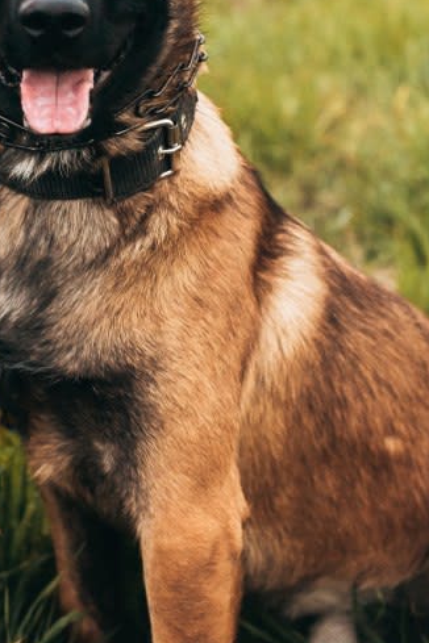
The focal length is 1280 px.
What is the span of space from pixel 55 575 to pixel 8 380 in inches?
25.4

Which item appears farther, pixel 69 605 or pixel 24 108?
pixel 69 605

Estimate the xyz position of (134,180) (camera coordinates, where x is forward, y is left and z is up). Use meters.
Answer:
(2.18, 0.14, 0.24)

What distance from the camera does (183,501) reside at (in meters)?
2.11

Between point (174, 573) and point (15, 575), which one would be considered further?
point (15, 575)

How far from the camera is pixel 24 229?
224cm

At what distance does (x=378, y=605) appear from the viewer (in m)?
2.56

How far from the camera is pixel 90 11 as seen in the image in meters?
2.02

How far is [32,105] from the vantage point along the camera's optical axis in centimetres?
212

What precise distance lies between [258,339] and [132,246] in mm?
307

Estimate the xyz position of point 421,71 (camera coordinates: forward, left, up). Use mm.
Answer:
(4348, -703, 848)

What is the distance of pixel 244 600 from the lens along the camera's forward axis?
265cm

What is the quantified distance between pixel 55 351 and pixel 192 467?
0.96 feet

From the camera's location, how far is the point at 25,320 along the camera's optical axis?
2161mm

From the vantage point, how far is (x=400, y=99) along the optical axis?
4.09m

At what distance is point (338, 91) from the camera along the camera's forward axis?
4333 millimetres

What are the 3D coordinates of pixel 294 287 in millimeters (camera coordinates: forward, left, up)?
(2401, -147, 65)

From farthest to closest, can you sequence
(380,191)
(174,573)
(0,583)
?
(380,191) → (0,583) → (174,573)

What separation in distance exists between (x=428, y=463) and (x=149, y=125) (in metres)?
0.82

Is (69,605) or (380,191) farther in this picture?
(380,191)

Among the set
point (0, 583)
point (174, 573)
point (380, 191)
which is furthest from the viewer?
point (380, 191)

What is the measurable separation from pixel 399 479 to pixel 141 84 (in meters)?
0.86

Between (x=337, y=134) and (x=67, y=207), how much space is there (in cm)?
207
